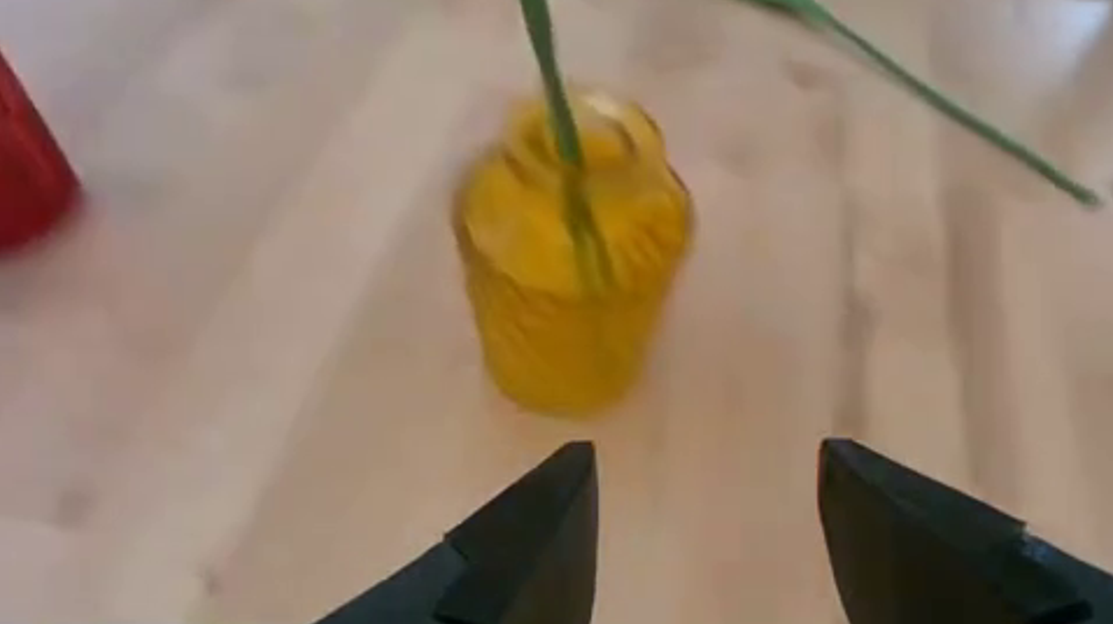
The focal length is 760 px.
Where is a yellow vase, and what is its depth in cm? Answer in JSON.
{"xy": [566, 254], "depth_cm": 20.4}
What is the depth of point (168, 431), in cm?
24.7
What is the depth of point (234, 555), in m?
0.227
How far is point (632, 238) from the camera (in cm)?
20.5
